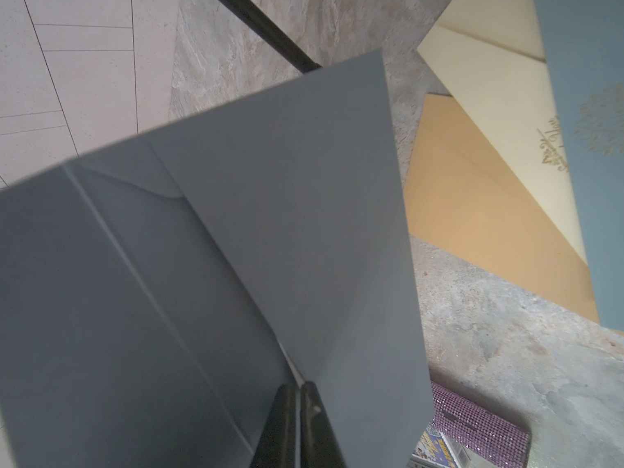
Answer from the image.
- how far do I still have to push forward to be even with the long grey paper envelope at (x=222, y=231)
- 13 millimeters.
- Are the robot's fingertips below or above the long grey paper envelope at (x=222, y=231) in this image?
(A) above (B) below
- B
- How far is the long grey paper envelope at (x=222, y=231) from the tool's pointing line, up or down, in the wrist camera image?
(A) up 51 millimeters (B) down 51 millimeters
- A
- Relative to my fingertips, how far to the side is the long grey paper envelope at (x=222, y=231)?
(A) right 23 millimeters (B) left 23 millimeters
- B
